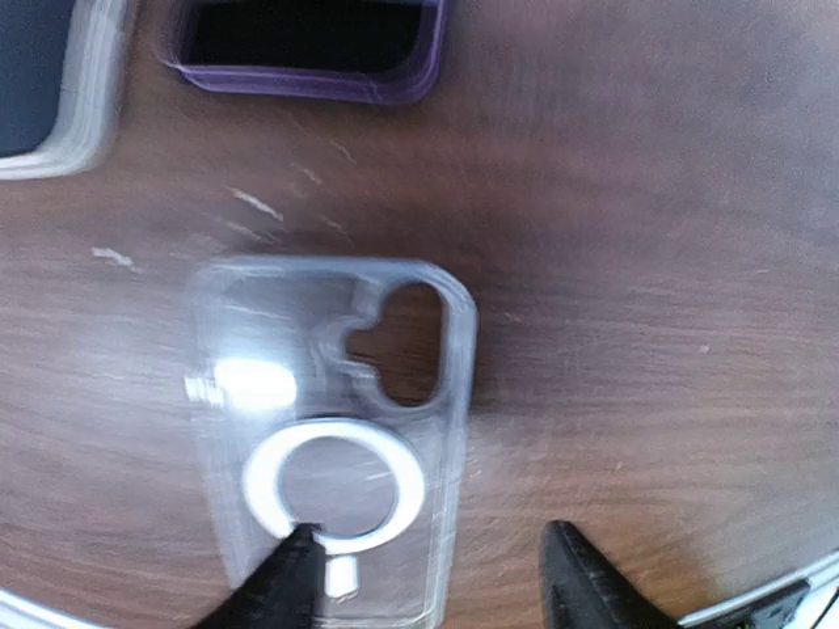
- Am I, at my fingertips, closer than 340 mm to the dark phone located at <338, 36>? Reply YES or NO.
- YES
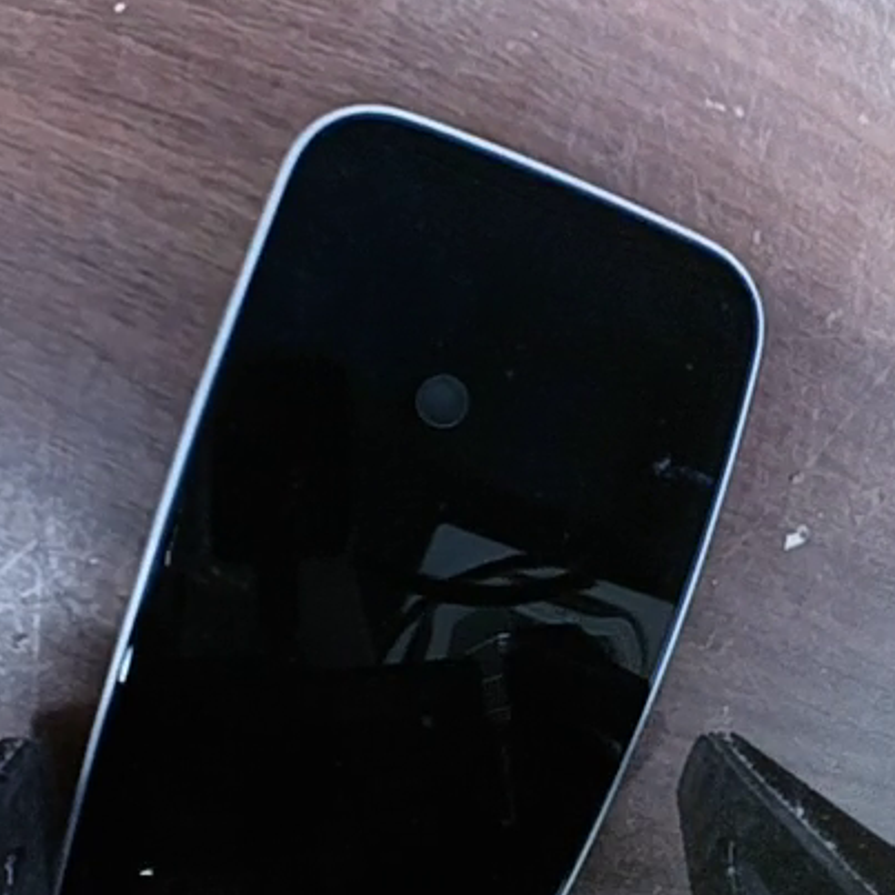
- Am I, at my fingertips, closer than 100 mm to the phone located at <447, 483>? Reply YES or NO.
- YES
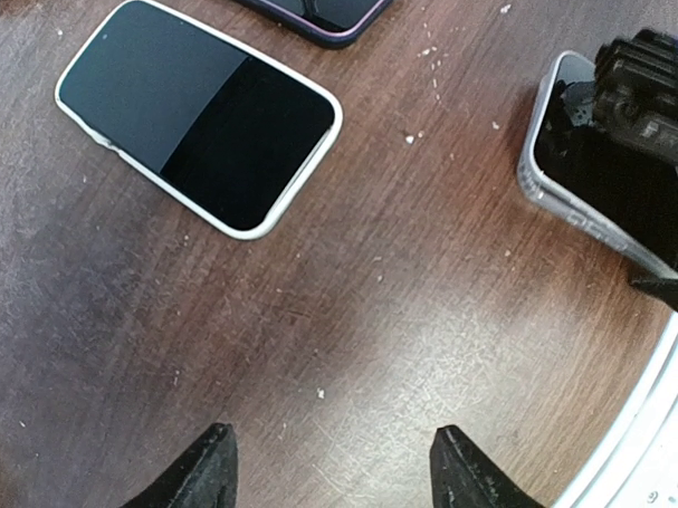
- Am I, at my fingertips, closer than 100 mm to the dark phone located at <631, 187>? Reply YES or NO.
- NO
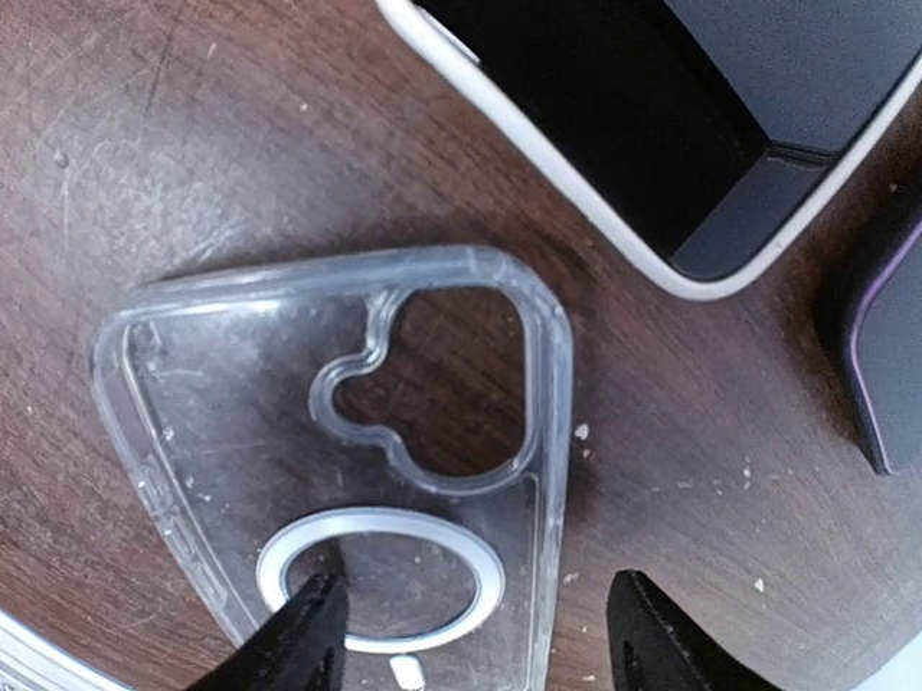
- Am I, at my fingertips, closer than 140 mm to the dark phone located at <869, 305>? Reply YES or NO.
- YES
